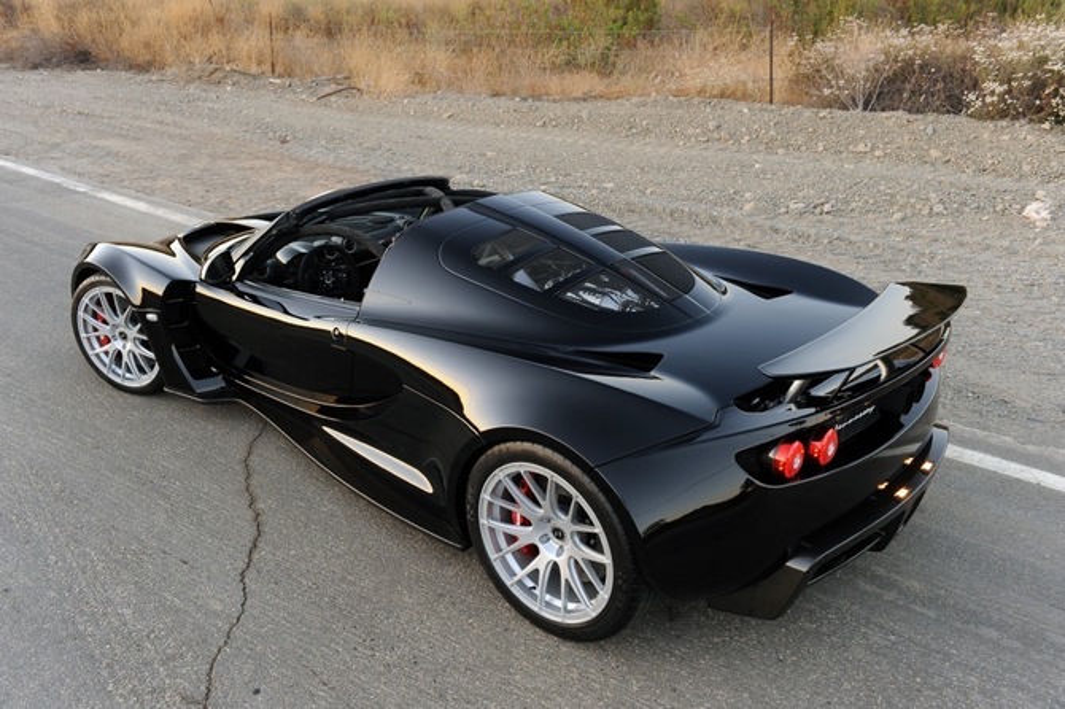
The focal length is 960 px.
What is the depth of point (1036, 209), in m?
7.896
